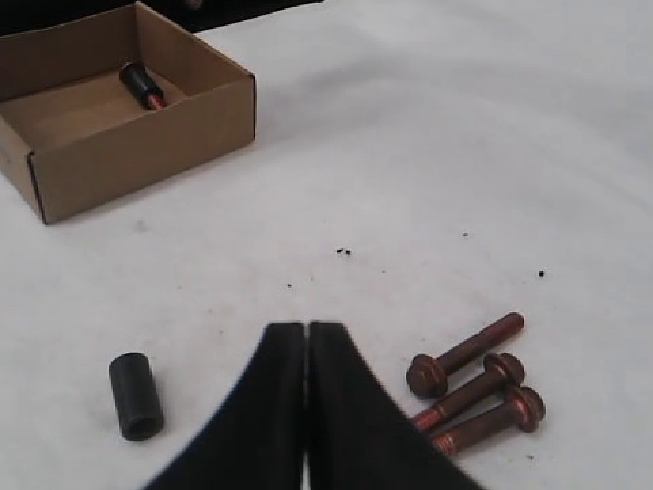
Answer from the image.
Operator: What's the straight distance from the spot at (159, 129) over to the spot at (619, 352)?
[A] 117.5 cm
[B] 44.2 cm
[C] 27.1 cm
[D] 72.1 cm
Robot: C
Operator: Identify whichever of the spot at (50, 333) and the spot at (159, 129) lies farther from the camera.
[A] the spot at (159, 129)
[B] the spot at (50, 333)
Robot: A
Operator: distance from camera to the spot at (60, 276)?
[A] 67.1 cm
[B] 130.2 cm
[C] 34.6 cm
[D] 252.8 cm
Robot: C
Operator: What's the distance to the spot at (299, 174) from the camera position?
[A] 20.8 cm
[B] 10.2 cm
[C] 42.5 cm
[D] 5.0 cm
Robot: C
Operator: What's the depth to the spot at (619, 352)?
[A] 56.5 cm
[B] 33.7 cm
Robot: B
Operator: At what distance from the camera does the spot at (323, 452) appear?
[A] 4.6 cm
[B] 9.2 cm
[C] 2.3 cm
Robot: B
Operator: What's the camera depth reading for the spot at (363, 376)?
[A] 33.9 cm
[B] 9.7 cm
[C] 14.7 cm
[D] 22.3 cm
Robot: B
